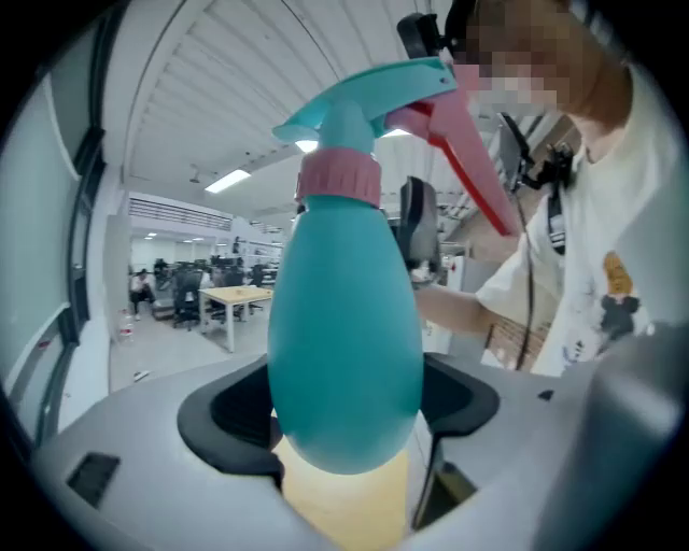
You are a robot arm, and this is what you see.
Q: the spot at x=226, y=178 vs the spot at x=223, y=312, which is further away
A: The spot at x=223, y=312.
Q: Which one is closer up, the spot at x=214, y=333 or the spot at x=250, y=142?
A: The spot at x=250, y=142.
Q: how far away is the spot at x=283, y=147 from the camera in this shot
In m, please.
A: 1.90 m.
